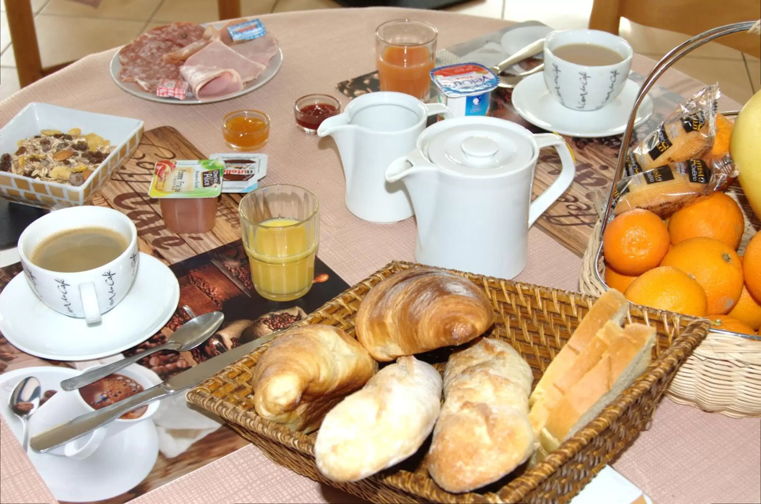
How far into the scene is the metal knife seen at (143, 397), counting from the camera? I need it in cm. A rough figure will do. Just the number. 78
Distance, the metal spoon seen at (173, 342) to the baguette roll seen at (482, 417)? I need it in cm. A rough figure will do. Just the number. 27
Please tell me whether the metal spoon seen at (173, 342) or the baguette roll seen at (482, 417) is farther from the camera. metal spoon
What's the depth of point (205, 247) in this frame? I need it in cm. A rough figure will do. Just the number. 93
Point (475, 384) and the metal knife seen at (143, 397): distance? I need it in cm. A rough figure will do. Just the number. 24
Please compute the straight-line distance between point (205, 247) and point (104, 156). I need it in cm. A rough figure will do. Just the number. 13
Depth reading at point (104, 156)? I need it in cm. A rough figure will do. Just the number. 98
